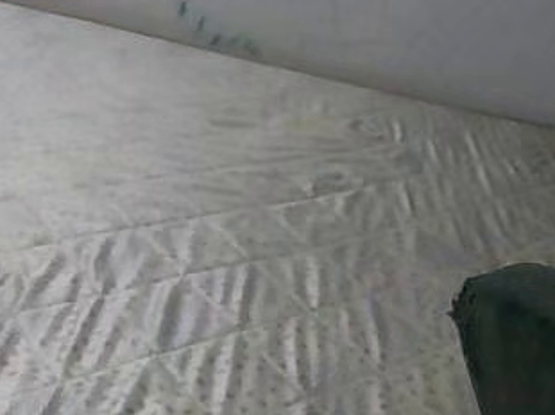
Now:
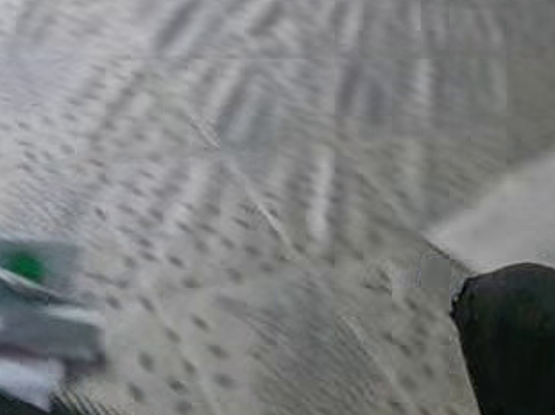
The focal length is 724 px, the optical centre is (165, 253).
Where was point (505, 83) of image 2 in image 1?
out of view
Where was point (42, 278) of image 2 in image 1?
out of view
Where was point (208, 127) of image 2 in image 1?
out of view
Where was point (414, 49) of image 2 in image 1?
[288, 397]
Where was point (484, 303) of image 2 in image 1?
on the gripper
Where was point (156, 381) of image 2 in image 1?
out of view
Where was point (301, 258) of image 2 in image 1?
out of view
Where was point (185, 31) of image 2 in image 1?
out of view
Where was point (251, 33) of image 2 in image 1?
out of view
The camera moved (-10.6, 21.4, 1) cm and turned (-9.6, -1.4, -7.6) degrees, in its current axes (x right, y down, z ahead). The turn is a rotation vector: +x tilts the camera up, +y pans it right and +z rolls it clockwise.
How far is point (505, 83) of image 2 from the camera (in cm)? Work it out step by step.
In image 1: out of view, so can't triangulate
Depth by eye: about 63.7 cm
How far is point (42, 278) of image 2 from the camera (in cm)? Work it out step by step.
In image 1: out of view, so can't triangulate
Depth by eye: about 34.7 cm
